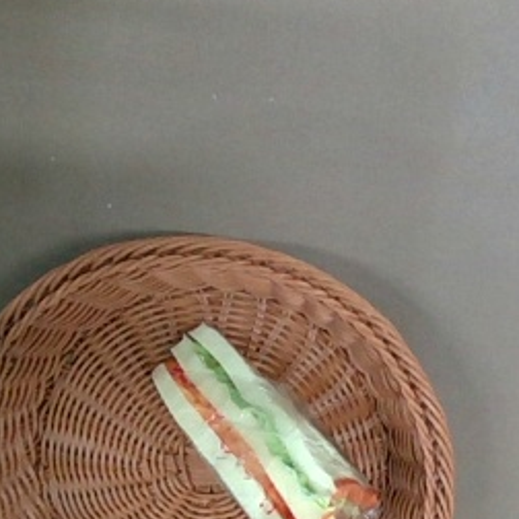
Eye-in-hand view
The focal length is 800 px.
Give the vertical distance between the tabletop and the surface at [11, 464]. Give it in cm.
2.7 cm.
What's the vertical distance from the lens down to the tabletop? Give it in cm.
48.7 cm.
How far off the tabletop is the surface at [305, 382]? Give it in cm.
1.7 cm.
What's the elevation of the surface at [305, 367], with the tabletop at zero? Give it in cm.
1.7 cm.
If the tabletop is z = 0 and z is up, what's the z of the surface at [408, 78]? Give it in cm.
0.0 cm.
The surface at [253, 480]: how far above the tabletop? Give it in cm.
11.2 cm.
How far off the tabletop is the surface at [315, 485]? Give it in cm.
12.0 cm.
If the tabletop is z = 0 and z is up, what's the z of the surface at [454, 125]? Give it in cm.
0.0 cm.
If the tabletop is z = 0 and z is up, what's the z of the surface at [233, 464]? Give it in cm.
10.3 cm.
